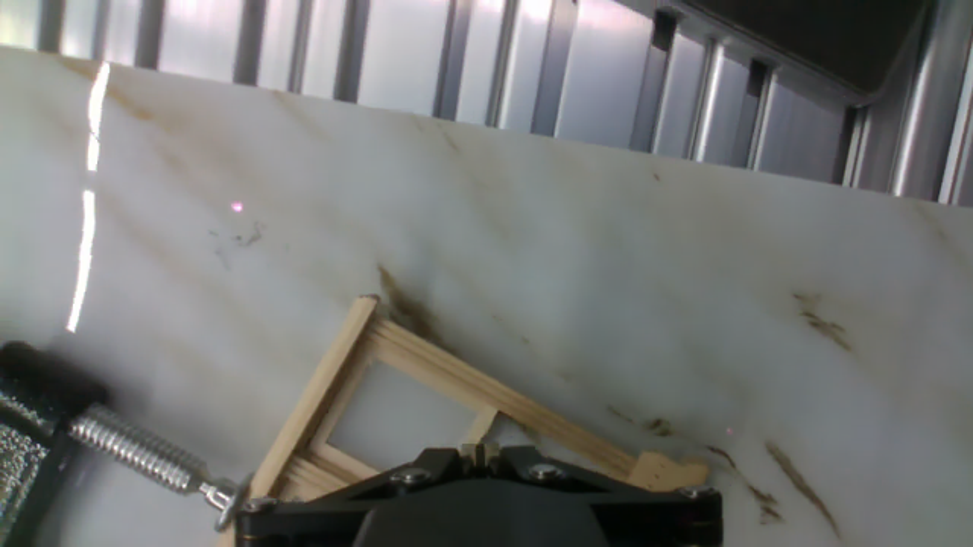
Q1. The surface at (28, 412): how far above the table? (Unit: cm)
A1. 2.3 cm

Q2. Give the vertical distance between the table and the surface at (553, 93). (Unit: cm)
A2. 0.0 cm

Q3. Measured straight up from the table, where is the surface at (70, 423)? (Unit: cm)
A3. 1.9 cm

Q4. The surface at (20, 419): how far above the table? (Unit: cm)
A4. 2.2 cm

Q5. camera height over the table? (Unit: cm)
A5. 27.6 cm

